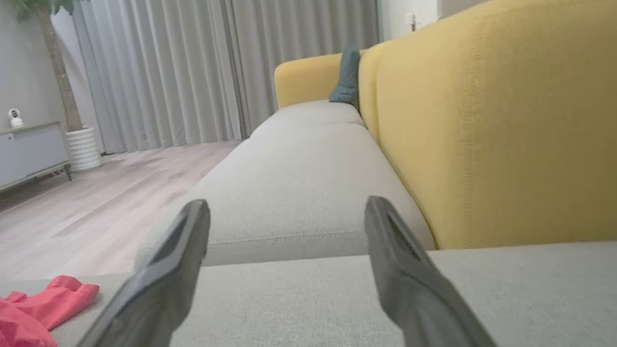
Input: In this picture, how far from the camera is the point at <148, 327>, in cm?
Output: Its depth is about 7.0 centimetres.
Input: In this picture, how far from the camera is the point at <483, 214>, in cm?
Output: Its depth is about 58.5 centimetres.
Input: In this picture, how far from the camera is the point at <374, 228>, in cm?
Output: Its depth is about 9.8 centimetres.
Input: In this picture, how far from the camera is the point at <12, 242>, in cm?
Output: Its depth is about 176.8 centimetres.
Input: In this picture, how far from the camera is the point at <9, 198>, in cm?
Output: Its depth is about 265.7 centimetres.
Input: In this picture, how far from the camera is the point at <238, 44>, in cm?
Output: Its depth is about 374.1 centimetres.
